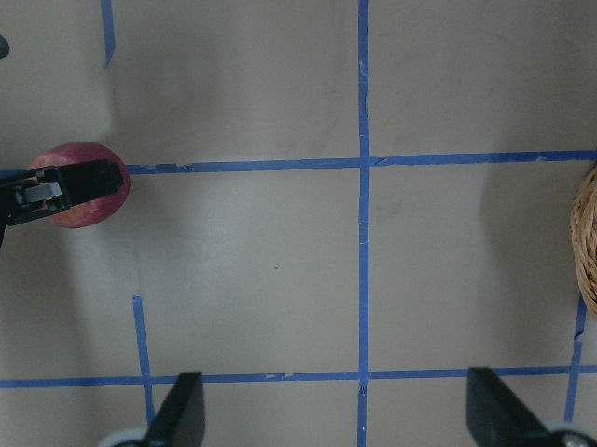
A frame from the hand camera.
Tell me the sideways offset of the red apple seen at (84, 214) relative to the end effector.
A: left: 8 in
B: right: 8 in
A: left: 8 in
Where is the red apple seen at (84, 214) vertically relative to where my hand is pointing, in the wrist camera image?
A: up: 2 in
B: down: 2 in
A: up: 2 in
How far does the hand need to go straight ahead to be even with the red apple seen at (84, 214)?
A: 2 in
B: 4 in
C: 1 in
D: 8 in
D: 8 in
